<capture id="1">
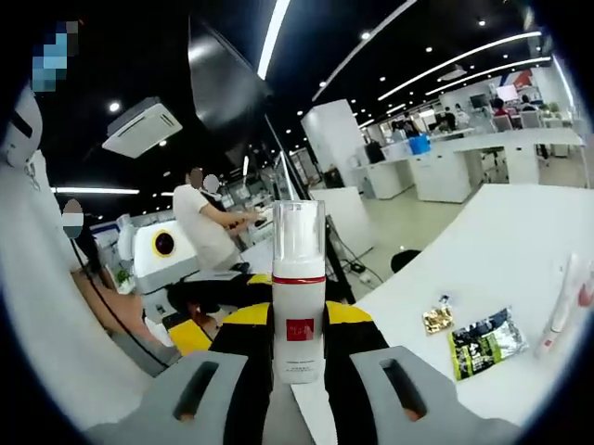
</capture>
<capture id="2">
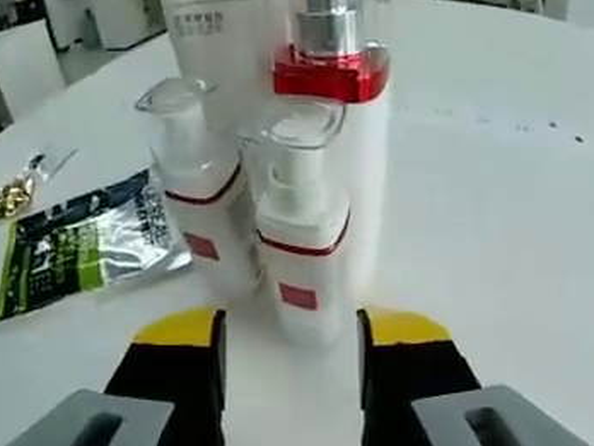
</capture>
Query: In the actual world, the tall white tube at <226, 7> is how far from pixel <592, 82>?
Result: 0.50 m
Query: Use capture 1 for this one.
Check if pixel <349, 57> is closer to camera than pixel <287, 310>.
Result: no
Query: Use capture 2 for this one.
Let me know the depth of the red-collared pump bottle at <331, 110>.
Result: 0.11 m
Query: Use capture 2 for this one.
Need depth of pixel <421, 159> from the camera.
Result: 0.27 m
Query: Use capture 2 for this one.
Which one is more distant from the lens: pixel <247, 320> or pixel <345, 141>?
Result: pixel <247, 320>
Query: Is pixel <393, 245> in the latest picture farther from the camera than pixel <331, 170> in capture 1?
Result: no
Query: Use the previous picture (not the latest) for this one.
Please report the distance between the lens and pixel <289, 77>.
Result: 2.81 m
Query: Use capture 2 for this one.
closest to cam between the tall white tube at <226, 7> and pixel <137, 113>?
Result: the tall white tube at <226, 7>
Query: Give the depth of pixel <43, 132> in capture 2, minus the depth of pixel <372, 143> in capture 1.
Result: -2.90 m
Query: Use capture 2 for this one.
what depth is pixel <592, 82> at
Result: 0.34 m
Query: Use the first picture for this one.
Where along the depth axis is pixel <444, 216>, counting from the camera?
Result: 1.94 m
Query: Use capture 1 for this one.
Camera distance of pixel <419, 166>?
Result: 2.39 m
